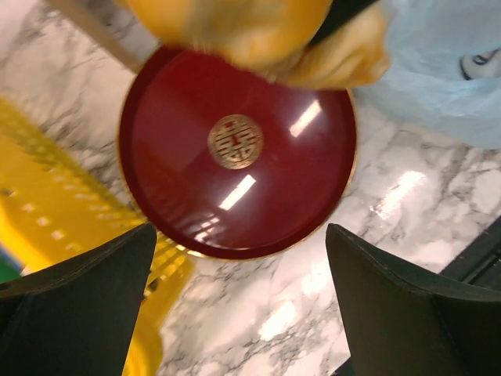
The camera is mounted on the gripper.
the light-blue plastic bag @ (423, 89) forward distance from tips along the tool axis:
144 millimetres.
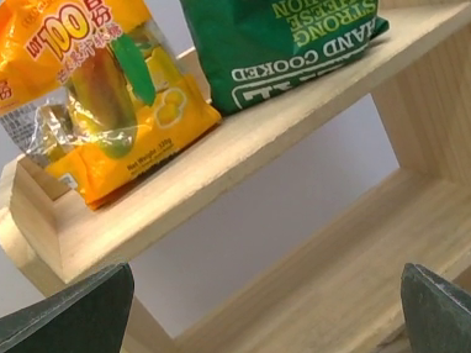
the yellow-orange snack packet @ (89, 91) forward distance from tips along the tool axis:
226 millimetres.
